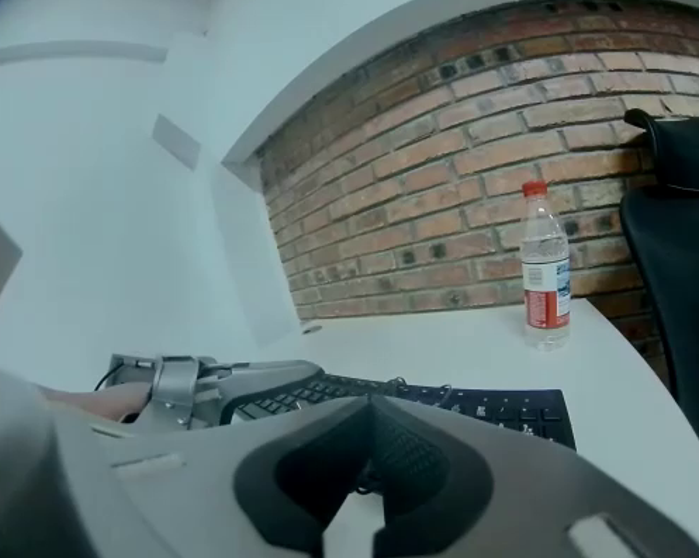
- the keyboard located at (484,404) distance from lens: 6.0 inches
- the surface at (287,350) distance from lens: 22.2 inches
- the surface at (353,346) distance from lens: 18.3 inches
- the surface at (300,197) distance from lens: 28.5 inches
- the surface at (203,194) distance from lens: 28.5 inches
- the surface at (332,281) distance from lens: 28.0 inches
